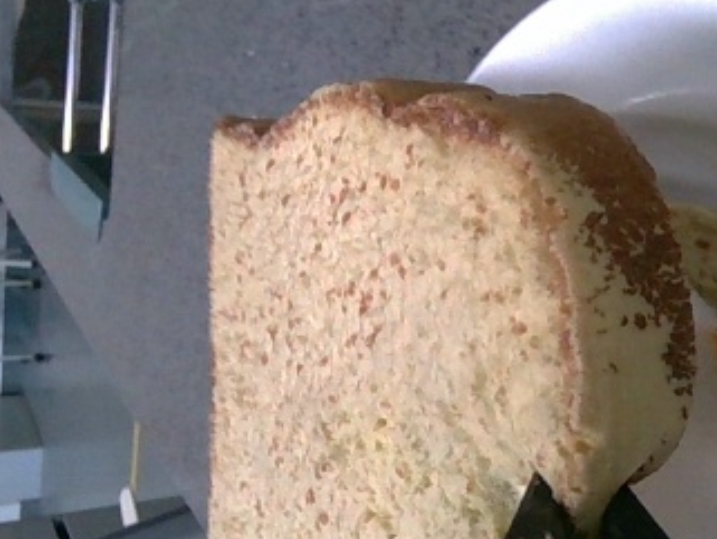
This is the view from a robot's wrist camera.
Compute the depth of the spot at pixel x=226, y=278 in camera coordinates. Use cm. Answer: Approximately 19 centimetres.
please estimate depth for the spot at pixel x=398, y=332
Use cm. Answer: Approximately 13 centimetres.
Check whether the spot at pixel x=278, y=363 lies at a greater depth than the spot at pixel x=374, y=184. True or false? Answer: True.
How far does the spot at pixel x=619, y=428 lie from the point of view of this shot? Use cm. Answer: Approximately 9 centimetres.
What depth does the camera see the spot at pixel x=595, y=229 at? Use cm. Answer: Approximately 9 centimetres.
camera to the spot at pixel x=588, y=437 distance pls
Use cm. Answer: Approximately 9 centimetres.
